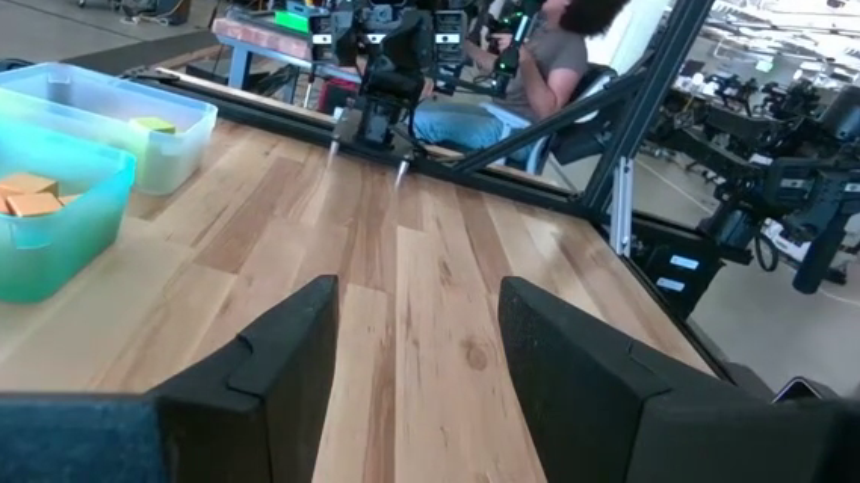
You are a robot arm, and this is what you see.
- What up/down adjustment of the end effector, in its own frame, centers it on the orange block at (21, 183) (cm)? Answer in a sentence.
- Shift 4.6 cm down.
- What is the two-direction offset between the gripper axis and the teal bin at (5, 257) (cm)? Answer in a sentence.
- Go 23.0 cm left and 6.4 cm down.
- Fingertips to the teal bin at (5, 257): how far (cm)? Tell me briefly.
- 28.7 cm.
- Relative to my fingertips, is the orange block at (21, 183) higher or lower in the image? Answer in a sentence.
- In the image, the orange block at (21, 183) appears higher than the fingertips.
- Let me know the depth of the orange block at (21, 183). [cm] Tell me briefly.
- Around 36.3 cm.
